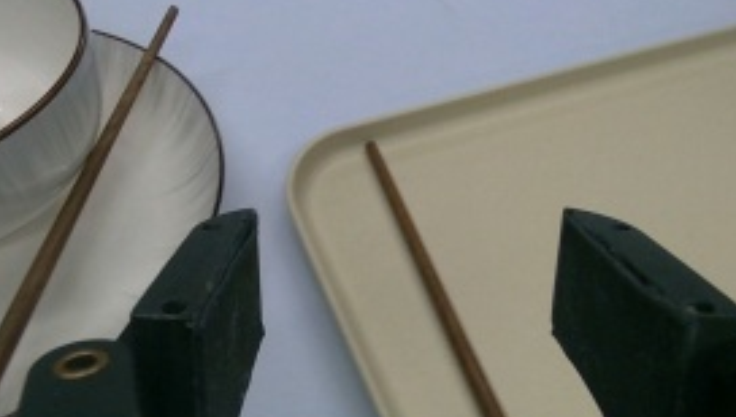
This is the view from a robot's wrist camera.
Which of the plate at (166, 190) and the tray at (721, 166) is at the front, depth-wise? the plate
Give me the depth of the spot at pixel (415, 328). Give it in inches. approx. 8.1 inches
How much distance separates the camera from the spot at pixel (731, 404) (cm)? approx. 7.1 centimetres
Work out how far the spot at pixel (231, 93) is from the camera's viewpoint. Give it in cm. approx. 27.2 centimetres
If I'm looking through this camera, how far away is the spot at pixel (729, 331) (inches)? approx. 2.7 inches
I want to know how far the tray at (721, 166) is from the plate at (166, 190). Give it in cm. approx. 24.0 centimetres
